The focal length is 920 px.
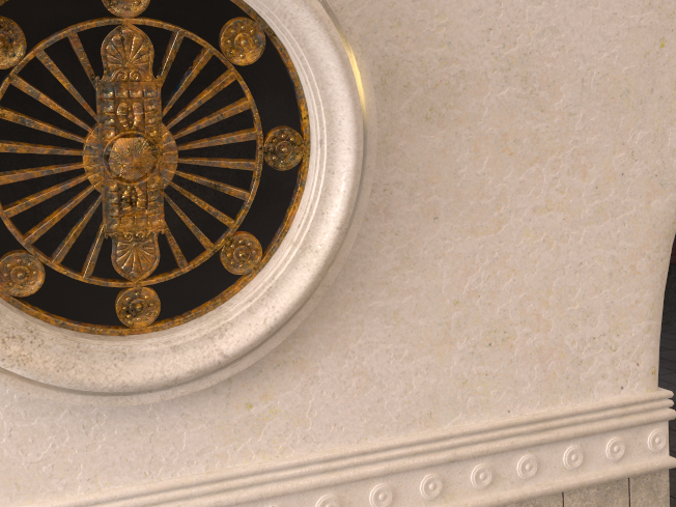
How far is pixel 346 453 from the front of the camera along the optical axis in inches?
101

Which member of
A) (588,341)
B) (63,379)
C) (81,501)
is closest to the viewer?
(63,379)

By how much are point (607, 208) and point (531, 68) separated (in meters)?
0.54

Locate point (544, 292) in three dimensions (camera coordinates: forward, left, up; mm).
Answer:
(2735, -621, -118)

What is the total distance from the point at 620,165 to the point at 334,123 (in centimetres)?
96

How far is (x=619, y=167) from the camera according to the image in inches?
106

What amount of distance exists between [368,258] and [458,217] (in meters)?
0.29

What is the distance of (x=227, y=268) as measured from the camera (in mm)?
2352

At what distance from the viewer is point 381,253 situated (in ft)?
8.25

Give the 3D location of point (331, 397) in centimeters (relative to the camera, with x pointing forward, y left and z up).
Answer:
(255, 2, -40)

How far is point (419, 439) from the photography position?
8.69 feet

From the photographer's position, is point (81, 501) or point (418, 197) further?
point (418, 197)

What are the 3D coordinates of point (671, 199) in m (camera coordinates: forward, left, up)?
(2.81, -1.03, 0.17)

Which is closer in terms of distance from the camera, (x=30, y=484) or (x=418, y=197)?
(x=30, y=484)

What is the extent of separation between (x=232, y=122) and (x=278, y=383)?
75cm

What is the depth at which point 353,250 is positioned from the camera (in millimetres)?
2484

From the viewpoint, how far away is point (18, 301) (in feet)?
7.22

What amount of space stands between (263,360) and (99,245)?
21.3 inches

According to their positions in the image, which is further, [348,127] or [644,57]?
[644,57]

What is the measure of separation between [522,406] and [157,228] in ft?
4.08

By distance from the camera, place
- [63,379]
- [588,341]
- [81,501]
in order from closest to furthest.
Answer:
1. [63,379]
2. [81,501]
3. [588,341]

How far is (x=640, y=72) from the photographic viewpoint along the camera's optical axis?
102 inches

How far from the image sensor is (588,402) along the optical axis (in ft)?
9.39
